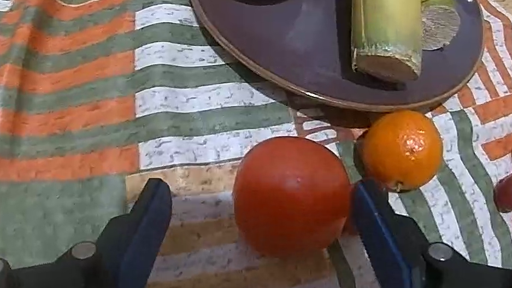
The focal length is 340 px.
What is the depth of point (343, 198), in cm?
11.5
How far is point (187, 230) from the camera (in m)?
0.130
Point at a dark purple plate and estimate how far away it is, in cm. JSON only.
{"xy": [293, 40], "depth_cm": 17.5}
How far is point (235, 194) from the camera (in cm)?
11.4
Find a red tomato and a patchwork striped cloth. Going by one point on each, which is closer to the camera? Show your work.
Red tomato: at (292, 195), depth ~ 10.8 cm
Patchwork striped cloth: at (42, 51), depth ~ 16.0 cm
Depths: 10.8 < 16.0
Closer to the camera: red tomato
